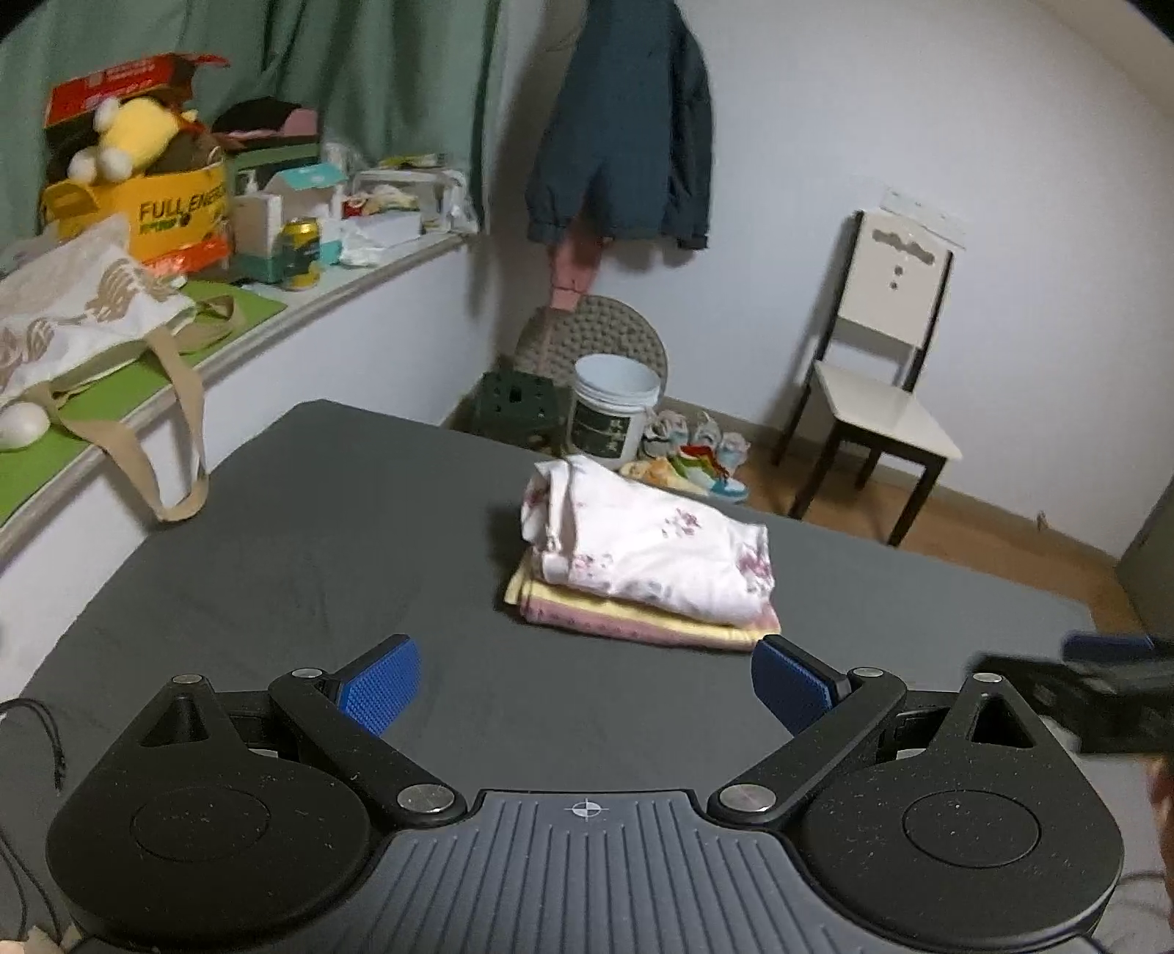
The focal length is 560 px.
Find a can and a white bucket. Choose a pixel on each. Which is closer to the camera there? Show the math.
Can: pixel (299, 236), depth ≈ 66.0 cm
White bucket: pixel (617, 392), depth ≈ 141.5 cm
Depths: 66.0 < 141.5
Answer: can
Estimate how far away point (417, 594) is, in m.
0.534
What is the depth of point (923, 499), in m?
1.337
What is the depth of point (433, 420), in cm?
139.2
